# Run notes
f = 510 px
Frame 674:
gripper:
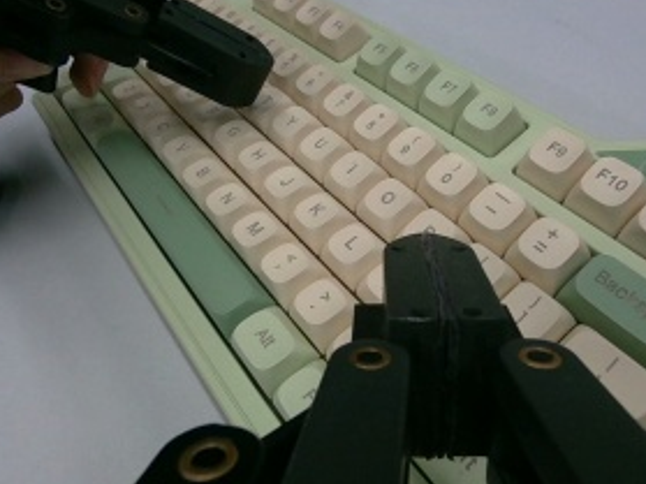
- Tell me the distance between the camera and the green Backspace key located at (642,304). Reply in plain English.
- The green Backspace key located at (642,304) sits 0.115 meters from the camera.
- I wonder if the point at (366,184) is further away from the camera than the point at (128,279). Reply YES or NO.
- NO
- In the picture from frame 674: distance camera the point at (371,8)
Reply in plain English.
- The camera sees the point at (371,8) at a depth of 0.292 meters.
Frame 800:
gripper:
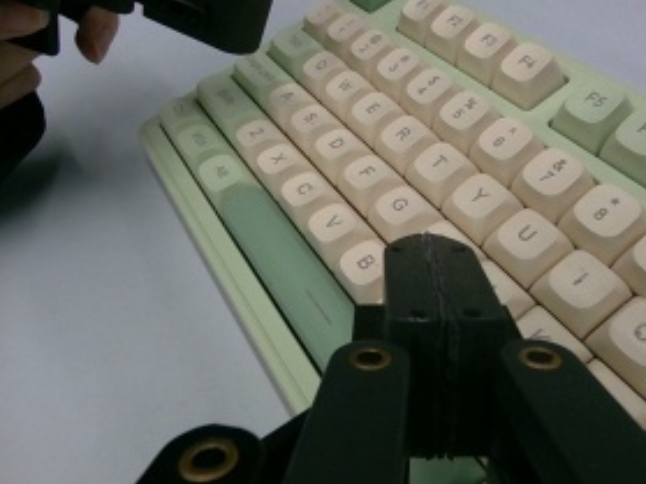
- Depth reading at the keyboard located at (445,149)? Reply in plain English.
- The keyboard located at (445,149) sits 0.156 meters from the camera.
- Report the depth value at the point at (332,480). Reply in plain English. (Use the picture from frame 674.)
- In camera coordinates, the point at (332,480) has a depth of 0.049 meters.
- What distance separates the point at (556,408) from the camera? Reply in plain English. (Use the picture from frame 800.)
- The point at (556,408) appears at a camera distance of 0.054 meters.
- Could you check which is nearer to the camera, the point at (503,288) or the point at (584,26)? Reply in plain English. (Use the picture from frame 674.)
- Comparing the point at (503,288) and the point at (584,26), the smaller distance from the camera belongs to the point at (503,288).
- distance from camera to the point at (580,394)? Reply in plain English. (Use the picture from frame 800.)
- The distance from the camera to the point at (580,394) is 0.057 meters.
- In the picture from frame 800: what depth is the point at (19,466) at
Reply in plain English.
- From the lens, the point at (19,466) is about 0.172 meters away.
